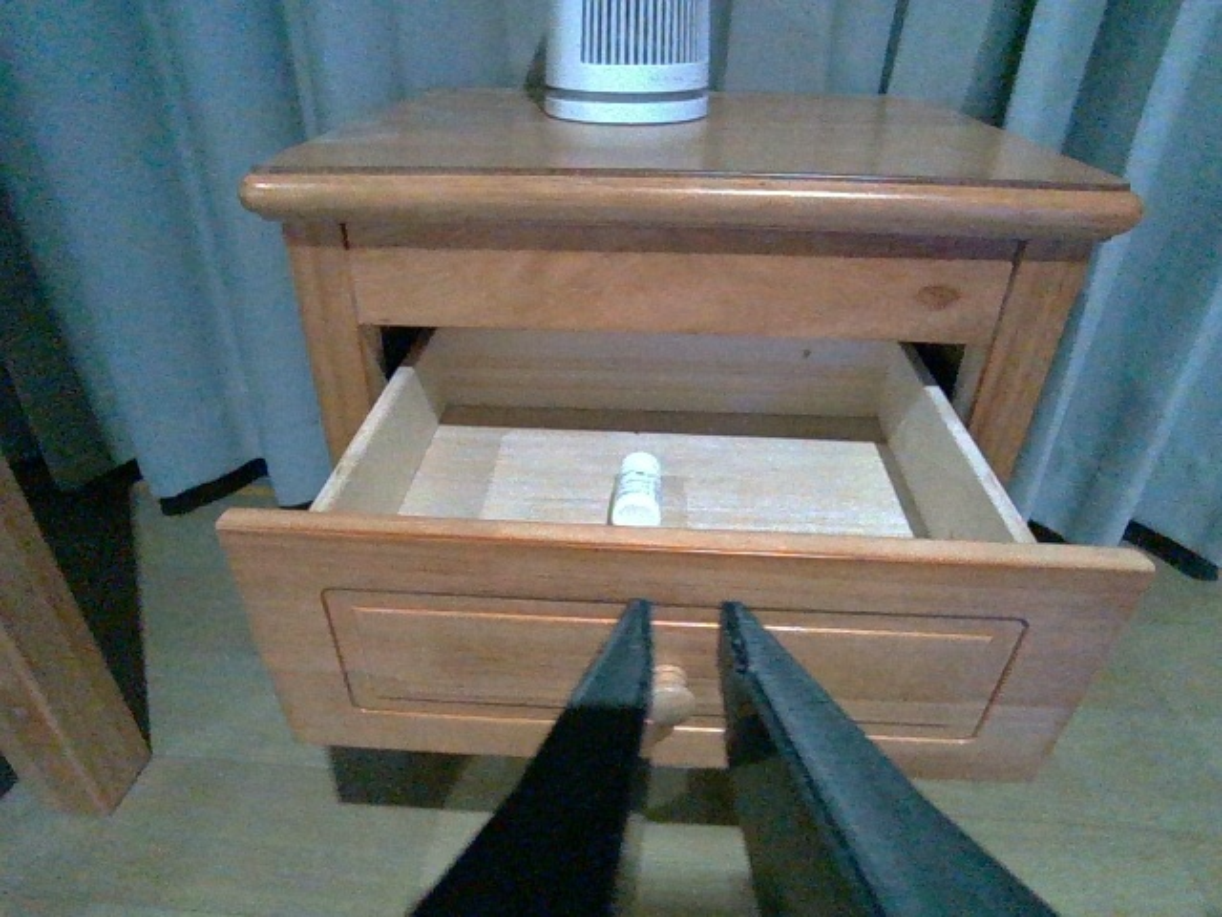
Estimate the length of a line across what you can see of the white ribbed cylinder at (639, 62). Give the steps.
Physical span: about 11.8 cm
Opposite edges: (545, 62), (709, 62)
Span in pixels = 709 - 545 = 164 px
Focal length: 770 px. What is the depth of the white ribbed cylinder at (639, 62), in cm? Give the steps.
Depth = focal length * physical span / span in pixels = 770 * 11.8 / 164 = 55.4 cm
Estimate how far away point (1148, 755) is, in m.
0.653
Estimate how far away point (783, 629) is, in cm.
30.0
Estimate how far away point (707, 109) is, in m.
0.595
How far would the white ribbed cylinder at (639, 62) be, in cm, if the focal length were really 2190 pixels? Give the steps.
Depth = focal length * physical span / span in pixels = 2190 * 11.8 / 164 = 157.6 cm
